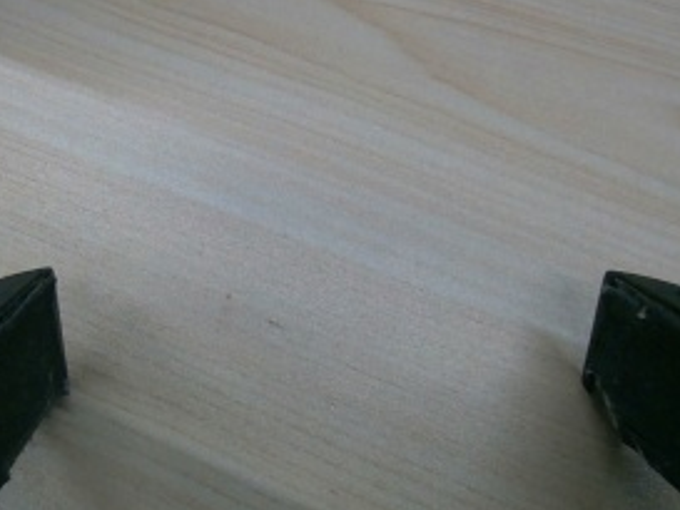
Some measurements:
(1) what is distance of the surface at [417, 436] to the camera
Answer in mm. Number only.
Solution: 100
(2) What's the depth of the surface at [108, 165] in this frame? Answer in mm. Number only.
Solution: 117
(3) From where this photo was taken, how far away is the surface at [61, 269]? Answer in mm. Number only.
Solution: 105
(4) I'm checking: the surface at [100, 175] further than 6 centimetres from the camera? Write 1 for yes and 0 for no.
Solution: 1
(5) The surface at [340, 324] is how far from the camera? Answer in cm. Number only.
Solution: 10.7
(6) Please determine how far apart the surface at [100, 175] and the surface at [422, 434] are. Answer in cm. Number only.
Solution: 8.6
